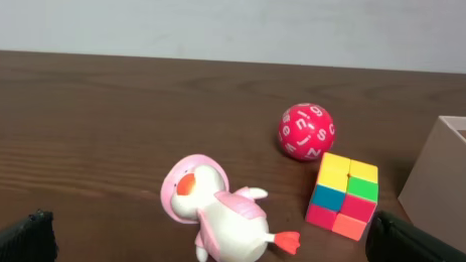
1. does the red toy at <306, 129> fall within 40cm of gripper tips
Yes
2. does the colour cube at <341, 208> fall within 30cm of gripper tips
Yes
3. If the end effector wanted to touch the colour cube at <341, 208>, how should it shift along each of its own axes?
Right by 11.5cm; down by 12.2cm; forward by 14.4cm
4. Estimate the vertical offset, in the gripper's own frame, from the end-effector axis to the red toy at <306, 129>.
Down by 9.4cm
